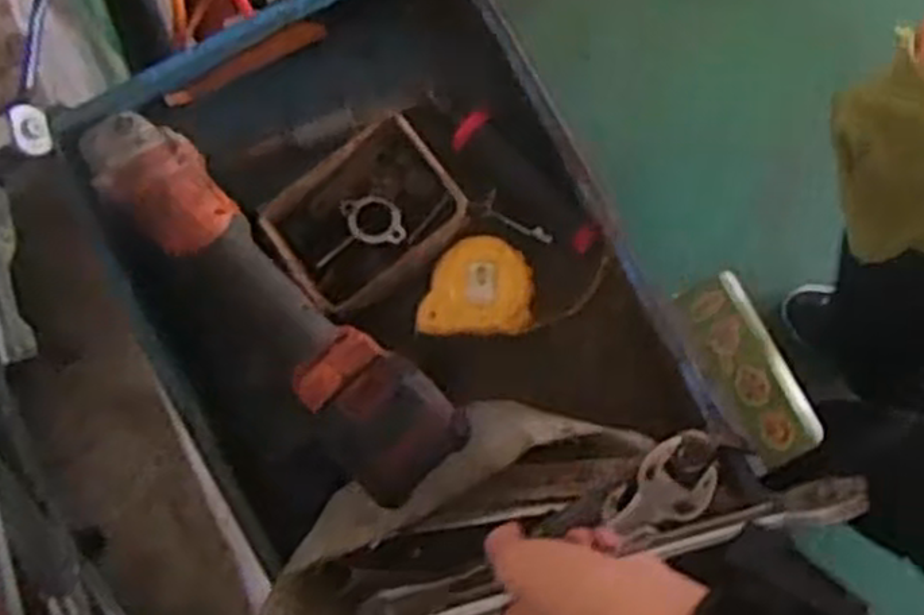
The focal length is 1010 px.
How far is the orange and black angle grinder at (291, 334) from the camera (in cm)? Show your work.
Opposite edges: (78, 146), (420, 484)
Physical size ≈ 32.9 cm
Size in pixels = √((420 − 78)² + (484 − 146)²) = 481 px
Depth = focal length × physical size / size in pixels = 1010 × 32.9 / 481 = 69.1 cm
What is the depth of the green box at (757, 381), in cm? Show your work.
Opposite edges: (693, 284), (796, 460)
Physical size ≈ 18.5 cm
Size in pixels = √((796 − 693)² + (460 − 284)²) = 204 px
Depth = focal length × physical size / size in pixels = 1010 × 18.5 / 204 = 91.6 cm
